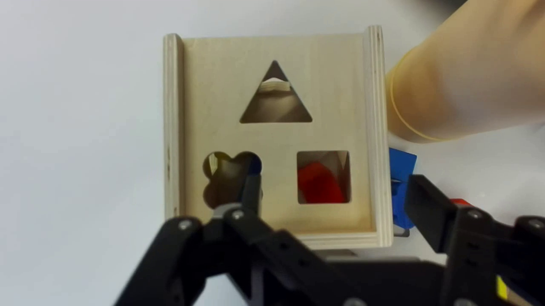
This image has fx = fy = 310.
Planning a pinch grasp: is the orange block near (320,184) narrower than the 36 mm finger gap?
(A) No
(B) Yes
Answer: B
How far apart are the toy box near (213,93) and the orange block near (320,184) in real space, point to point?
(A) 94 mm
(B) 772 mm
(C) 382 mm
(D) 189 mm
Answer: A
